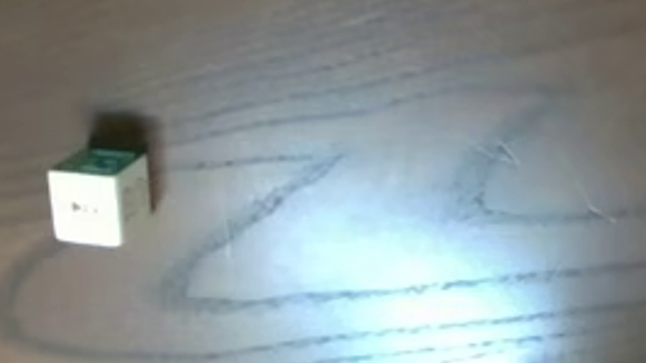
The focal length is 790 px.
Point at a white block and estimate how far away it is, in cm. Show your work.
Position in the image: (98, 183)
Edges: (49, 197), (149, 197)
Size in pixels = 149 - 49 = 100 px
Real size ~ 4.0 cm
Distance = focal length * real size / size in pixels = 790 * 4.0 / 100 = 31.6 cm
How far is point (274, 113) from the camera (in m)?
0.32
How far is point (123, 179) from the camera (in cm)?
31.6
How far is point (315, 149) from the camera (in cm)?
31.7
